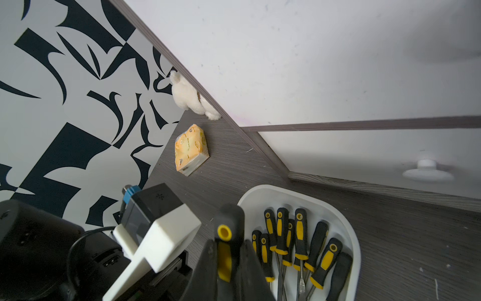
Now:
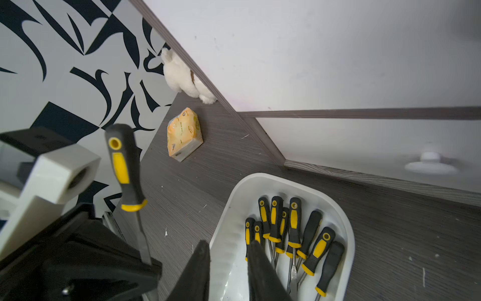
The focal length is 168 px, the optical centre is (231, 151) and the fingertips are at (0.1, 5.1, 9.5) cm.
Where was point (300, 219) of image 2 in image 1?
[306, 230]
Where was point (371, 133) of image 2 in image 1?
[367, 143]
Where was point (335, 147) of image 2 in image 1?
[334, 157]
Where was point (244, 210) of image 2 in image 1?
[250, 222]
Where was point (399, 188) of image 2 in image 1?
[403, 197]
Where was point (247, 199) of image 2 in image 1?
[253, 211]
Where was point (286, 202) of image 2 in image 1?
[291, 213]
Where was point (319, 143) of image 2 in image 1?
[319, 154]
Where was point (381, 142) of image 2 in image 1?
[376, 151]
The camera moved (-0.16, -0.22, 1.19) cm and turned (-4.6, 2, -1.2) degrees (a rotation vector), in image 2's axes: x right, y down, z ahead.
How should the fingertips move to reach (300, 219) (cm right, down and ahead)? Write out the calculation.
Match in image 1: (306, 230)
Lens distortion: small
Corrected for the turn = (306, 230) rotated by (4.6, -2, 1.2) degrees = (295, 215)
Shift in x = 295 − 300 = -5 px, too small to triangulate
Depth ≈ 23.1 cm
Right of the camera ≈ 9.5 cm
Down from the camera ≈ 8.7 cm
From the fingertips = (right, down, depth) − fingertips = (9.5, 8.7, 23.1) − (0.1, 5.1, 9.5) = (9.4, 3.6, 13.6) cm
Is that point where the fingertips would close? no
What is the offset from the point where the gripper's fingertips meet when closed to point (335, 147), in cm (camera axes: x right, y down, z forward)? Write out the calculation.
Match in image 1: (334, 157)
Lens distortion: small
Corrected for the turn = (334, 157) rotated by (4.6, -2, 1.2) degrees = (326, 146)
Shift in x = 326 − 335 = -9 px, too small to triangulate
Depth ≈ 17.9 cm
Right of the camera = (x − centre x) × depth ÷ focal length = (335 − 231) × 17.9 ÷ 168 = 11.1 cm
Down from the camera = (y − centre y) × depth ÷ focal length = (147 − 151) × 17.9 ÷ 168 = -0.4 cm
From the fingertips = (right, down, depth) − fingertips = (11.1, -0.4, 17.9) − (0.1, 5.1, 9.5) = (11.0, -5.5, 8.4) cm
Is that point where the fingertips would close? no
